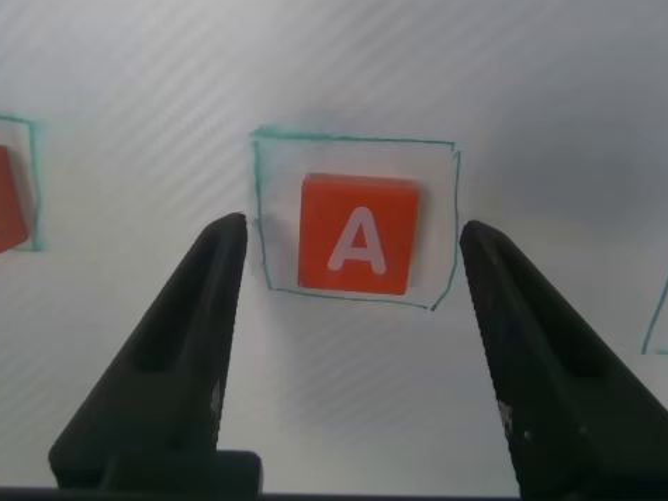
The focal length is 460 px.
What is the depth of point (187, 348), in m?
0.090
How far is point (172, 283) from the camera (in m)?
0.106
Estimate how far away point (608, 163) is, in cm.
12.3
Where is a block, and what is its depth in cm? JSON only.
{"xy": [357, 207], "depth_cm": 11.7}
